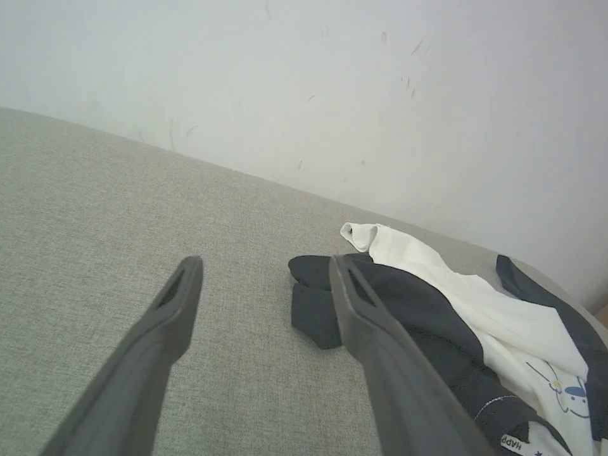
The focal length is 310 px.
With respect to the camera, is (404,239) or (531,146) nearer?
(404,239)

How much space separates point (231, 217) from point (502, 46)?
57.4 centimetres

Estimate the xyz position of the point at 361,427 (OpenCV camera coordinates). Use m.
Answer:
(0.037, 0.130, 0.209)

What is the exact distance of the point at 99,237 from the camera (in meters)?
0.24

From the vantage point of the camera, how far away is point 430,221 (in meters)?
0.76

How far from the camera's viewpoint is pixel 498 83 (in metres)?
0.60

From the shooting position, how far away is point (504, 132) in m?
0.65

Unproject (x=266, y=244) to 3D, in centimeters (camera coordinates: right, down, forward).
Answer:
(-3.8, 1.7, 31.6)

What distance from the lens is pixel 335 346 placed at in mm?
224

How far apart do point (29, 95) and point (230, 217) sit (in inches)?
19.64

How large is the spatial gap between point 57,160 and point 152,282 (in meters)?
0.21

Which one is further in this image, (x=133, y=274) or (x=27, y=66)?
(x=27, y=66)

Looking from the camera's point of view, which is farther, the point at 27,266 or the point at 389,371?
the point at 27,266

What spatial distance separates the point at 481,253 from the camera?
1.726ft

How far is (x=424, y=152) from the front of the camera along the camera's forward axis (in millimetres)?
658

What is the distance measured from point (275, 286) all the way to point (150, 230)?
4.77 inches

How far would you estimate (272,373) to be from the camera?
0.688ft

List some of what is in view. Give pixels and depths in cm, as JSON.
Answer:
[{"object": "garment", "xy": [508, 329], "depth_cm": 29.9}]
